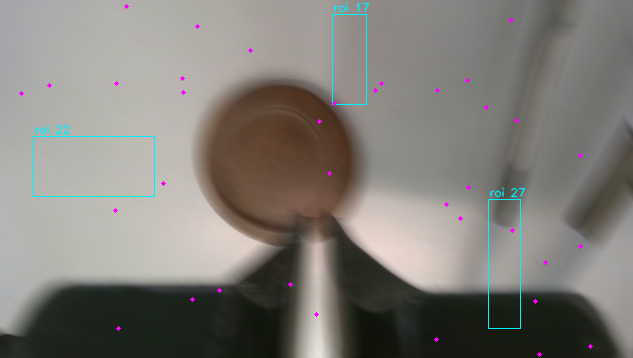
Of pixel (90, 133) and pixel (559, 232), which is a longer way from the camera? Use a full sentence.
Ranking pixel (90, 133) and pixel (559, 232) by depth, the farther comes out as pixel (90, 133).
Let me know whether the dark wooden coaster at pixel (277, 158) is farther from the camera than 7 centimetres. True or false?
true
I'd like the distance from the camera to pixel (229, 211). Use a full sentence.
From the lens, pixel (229, 211) is about 19.9 centimetres away.
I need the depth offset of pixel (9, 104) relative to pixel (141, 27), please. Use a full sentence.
The depth gap between pixel (141, 27) and the farther pixel (9, 104) is 3.1 centimetres.
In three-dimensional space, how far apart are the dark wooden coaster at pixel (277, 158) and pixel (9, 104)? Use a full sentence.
The Euclidean distance from the dark wooden coaster at pixel (277, 158) to pixel (9, 104) measures 18.1 centimetres.
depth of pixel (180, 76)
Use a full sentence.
In camera coordinates, pixel (180, 76) has a depth of 18.8 centimetres.
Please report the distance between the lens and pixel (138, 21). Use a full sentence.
Looking through the camera, pixel (138, 21) is about 18.5 centimetres away.
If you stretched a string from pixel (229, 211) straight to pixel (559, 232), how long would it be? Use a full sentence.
Pixel (559, 232) lies at a distance from pixel (229, 211) of about 17.6 centimetres.
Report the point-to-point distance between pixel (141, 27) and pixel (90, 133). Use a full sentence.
The distance separating pixel (141, 27) and pixel (90, 133) is roughly 7.4 centimetres.
